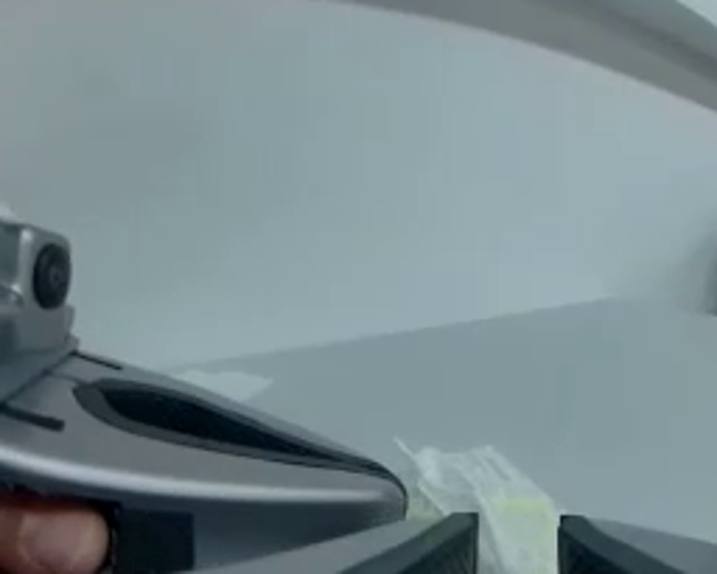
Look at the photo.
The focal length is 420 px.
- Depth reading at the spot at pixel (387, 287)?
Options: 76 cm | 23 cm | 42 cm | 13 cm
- 76 cm
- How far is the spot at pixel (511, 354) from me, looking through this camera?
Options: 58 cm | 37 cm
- 58 cm
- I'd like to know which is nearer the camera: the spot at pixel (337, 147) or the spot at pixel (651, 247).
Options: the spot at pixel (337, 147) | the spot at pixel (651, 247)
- the spot at pixel (337, 147)
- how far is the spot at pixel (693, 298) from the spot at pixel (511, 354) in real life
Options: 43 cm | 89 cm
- 89 cm
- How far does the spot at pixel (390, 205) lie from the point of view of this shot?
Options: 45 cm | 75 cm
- 75 cm
